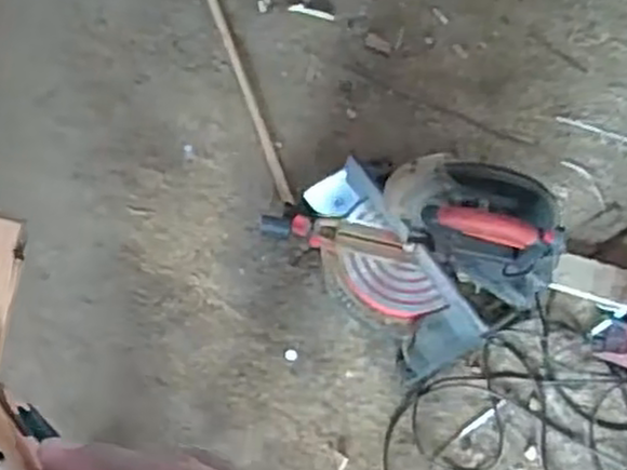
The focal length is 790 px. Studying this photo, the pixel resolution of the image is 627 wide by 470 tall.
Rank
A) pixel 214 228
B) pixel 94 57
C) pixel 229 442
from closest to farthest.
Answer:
pixel 229 442 → pixel 214 228 → pixel 94 57

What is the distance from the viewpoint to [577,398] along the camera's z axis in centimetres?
165.0

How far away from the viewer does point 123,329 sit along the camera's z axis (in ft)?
5.048

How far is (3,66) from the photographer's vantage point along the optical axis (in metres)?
1.844

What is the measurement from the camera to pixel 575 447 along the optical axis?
5.284 ft

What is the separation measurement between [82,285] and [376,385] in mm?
626

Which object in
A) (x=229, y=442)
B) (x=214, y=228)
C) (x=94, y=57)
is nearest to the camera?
(x=229, y=442)

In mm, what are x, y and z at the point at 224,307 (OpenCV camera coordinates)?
(-189, 153, 1650)

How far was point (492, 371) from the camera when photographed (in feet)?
5.431

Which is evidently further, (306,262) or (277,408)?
(306,262)

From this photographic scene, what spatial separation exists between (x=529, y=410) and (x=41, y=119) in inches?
47.59

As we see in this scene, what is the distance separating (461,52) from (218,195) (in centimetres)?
72.0

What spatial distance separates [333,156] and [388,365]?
1.618ft

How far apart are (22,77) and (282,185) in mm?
683

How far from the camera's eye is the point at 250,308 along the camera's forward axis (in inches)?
65.45

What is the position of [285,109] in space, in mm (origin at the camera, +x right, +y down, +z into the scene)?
(-66, -294, 1848)

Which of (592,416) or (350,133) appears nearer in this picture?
(592,416)

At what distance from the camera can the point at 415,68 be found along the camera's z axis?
1.944 meters

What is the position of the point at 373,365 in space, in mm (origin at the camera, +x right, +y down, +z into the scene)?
(120, 265, 1609)

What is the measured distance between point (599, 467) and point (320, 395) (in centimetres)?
56.0

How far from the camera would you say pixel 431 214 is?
1285mm

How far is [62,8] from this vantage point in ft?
6.310

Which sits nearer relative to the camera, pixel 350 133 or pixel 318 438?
pixel 318 438
